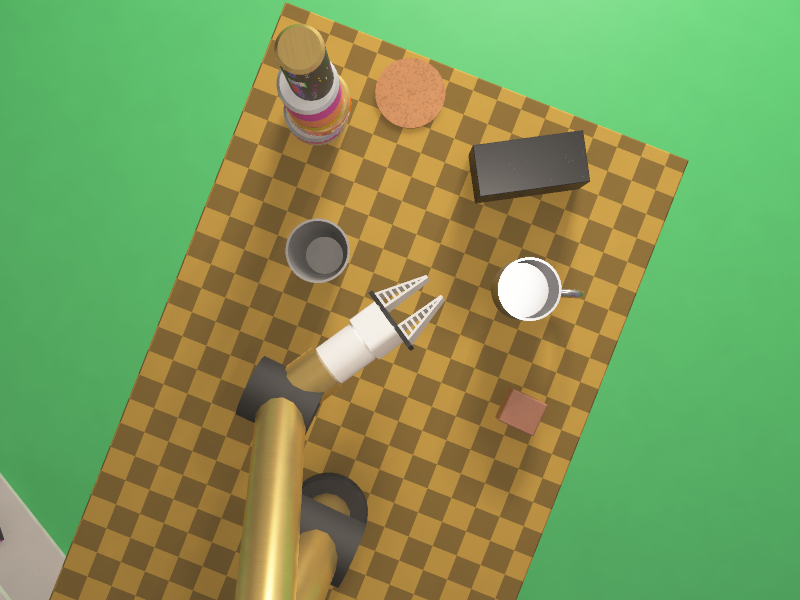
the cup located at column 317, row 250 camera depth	4.2 ft
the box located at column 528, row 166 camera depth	4.0 ft
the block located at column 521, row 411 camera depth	4.1 ft
